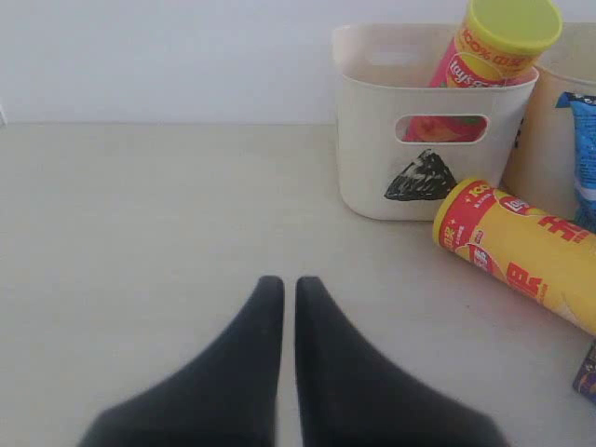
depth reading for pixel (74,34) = 617 mm
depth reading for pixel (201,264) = 420 mm
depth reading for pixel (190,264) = 420 mm
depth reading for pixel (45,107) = 678 mm
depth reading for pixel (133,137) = 647 mm
